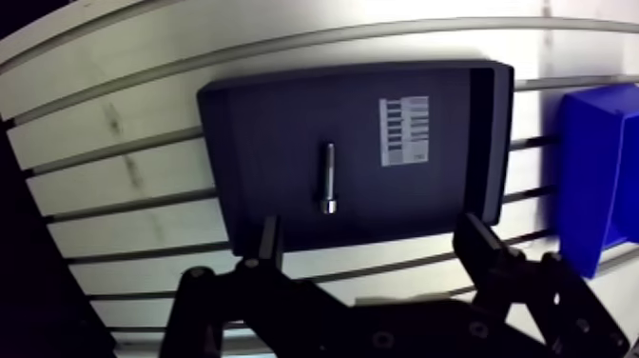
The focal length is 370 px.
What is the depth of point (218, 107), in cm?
23.1
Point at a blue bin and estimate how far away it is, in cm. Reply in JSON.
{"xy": [594, 181], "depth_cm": 22.2}
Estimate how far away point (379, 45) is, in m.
0.231
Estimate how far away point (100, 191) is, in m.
0.276
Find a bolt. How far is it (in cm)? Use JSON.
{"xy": [328, 178], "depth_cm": 25.6}
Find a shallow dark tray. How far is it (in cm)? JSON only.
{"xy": [258, 124], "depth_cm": 24.9}
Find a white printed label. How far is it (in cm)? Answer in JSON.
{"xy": [404, 129], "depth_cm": 25.1}
